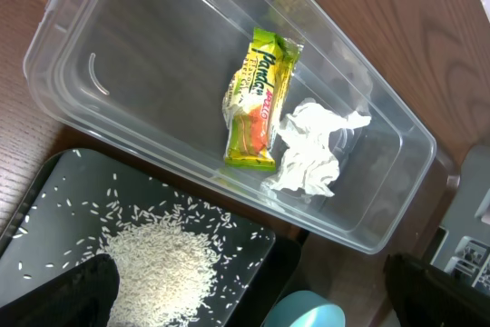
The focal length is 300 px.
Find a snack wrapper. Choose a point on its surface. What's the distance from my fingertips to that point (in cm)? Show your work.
Where the fingertips would meet: pixel (246, 268), depth ≈ 9.5 cm
Snack wrapper: pixel (256, 94), depth ≈ 25.0 cm
Ahead = object depth - fingertip depth = 25.0 - 9.5 = 15.5 cm
Right of the fingertips ≈ 0.7 cm
Down from the fingertips ≈ -9.2 cm
Straight-line distance = √(ahead² + right² + down²) = √(15.5² + 0.7² + (-9.2)²) = 18.0 cm
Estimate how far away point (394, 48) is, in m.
0.378
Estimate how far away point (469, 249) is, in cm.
49.6
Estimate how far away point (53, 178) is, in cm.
22.9
